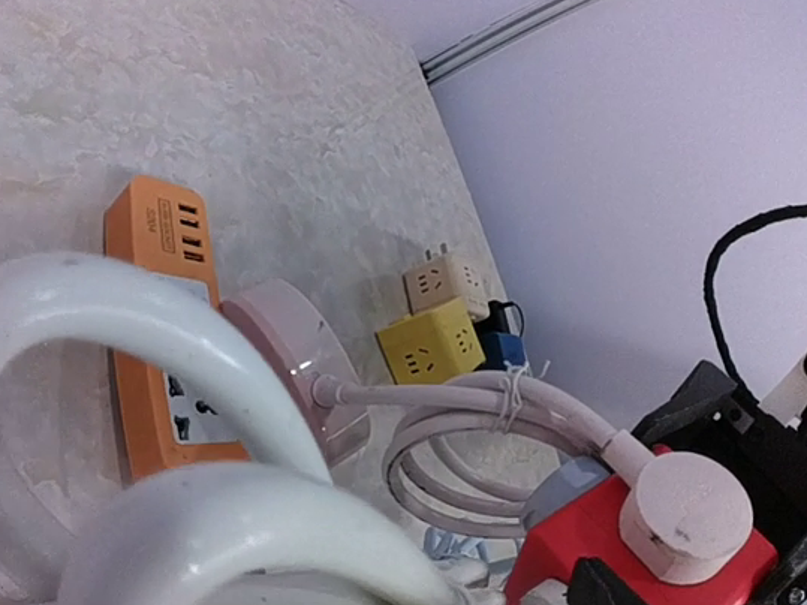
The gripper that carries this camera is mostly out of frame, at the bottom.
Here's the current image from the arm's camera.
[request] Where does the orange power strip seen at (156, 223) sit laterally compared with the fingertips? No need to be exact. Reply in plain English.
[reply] Roughly 13 centimeters to the left.
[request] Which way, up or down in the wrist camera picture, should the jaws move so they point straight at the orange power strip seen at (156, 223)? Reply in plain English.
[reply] Up, in its own frame.
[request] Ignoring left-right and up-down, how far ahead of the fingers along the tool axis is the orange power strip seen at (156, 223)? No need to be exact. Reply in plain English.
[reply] Around 18 centimeters to go.
